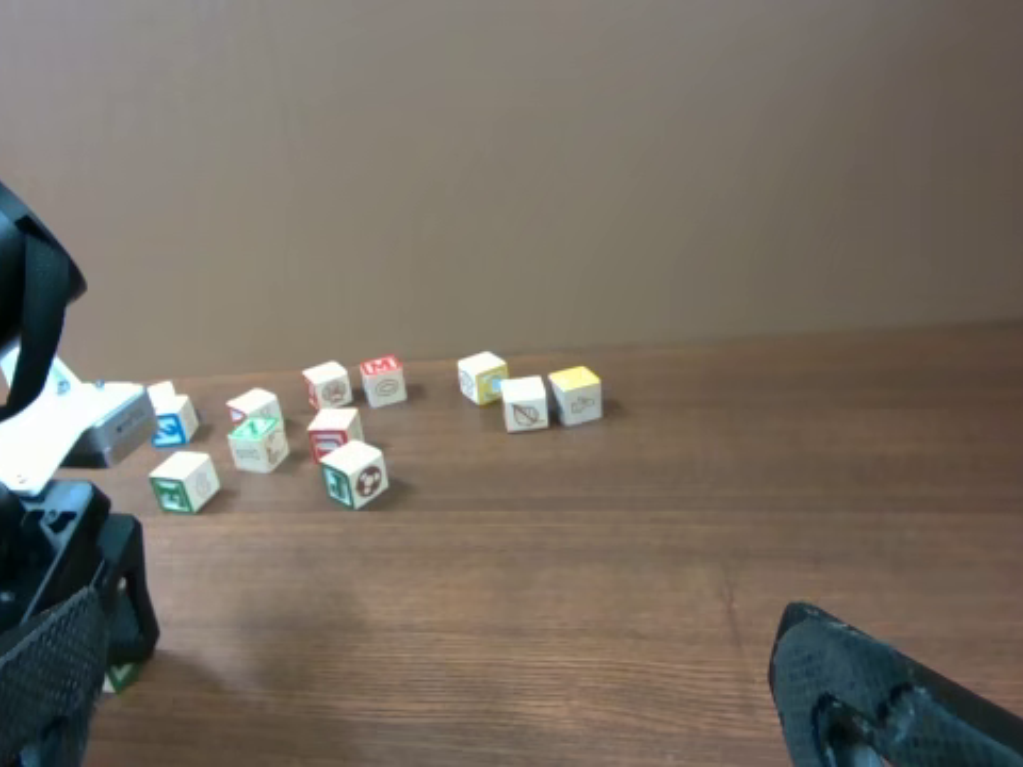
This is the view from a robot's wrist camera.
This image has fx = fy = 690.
| width of the pale wooden cube seen at 352,465 in scene | 4.2 centimetres |
| direct distance the red-faced cube seen at 333,427–the pale wooden cube seen at 352,465 | 5.5 centimetres |
